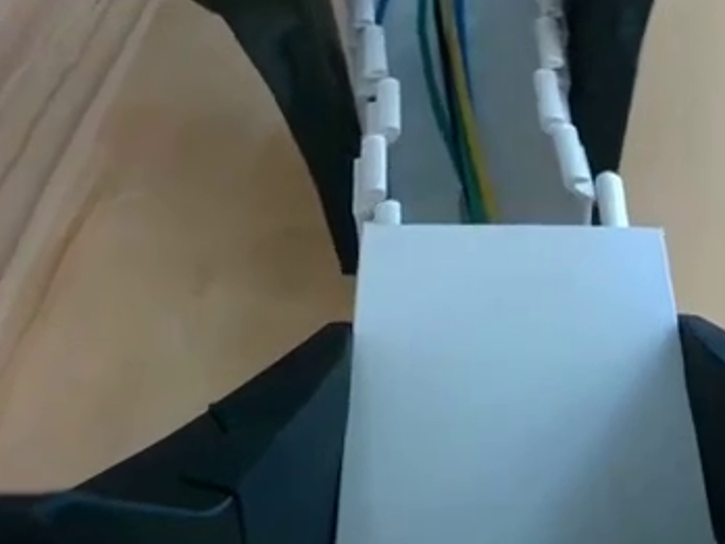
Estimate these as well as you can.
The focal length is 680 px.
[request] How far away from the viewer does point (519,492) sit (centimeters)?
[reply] About 8.8 centimeters.
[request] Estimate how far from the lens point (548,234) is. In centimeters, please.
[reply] 10.7 centimeters.
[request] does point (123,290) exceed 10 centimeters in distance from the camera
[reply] yes
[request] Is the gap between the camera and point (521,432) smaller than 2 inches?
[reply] no
